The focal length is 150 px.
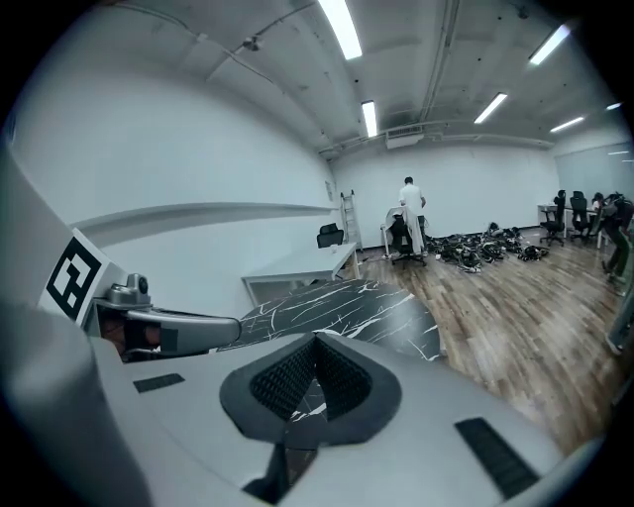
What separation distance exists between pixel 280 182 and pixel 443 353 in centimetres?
258.6

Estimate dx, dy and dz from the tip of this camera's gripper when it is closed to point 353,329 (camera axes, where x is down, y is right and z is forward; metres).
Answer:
(0.182, 0.122, 0.342)

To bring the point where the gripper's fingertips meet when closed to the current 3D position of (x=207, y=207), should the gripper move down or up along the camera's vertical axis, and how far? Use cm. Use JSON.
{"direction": "up", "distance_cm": 48.4}

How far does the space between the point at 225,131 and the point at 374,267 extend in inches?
124.45

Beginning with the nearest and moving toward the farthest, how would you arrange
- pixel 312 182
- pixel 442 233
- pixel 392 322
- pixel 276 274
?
pixel 392 322 → pixel 276 274 → pixel 312 182 → pixel 442 233

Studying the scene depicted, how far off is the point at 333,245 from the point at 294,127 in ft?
8.366

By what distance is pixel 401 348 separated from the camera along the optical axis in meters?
0.322

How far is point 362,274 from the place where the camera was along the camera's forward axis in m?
2.703

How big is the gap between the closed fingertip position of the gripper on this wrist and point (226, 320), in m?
0.088

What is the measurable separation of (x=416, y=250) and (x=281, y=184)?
89.49 inches

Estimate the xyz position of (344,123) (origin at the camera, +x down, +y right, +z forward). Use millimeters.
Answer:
(-2924, 589, 2617)

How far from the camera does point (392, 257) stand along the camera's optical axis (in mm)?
3129

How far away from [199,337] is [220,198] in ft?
4.796

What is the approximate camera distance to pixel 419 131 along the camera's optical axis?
97.82 inches

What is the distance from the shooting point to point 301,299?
2.445 ft

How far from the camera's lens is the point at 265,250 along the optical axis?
1757mm

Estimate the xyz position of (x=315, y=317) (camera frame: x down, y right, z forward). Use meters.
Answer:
(0.241, -0.007, 0.567)

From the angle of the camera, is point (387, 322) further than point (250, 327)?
No

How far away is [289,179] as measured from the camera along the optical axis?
7.198 feet

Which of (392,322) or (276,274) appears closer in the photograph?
(392,322)

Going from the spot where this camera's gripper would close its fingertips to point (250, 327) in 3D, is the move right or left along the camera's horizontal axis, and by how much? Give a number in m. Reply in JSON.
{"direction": "left", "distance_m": 0.280}

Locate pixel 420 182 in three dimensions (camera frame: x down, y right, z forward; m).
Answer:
(-1.967, 2.746, 3.289)

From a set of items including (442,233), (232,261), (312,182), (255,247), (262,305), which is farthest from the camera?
(442,233)

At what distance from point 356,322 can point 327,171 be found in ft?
13.756

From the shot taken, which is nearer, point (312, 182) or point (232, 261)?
point (232, 261)

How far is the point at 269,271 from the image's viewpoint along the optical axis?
4.448ft

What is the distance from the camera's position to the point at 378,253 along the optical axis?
12.046 feet
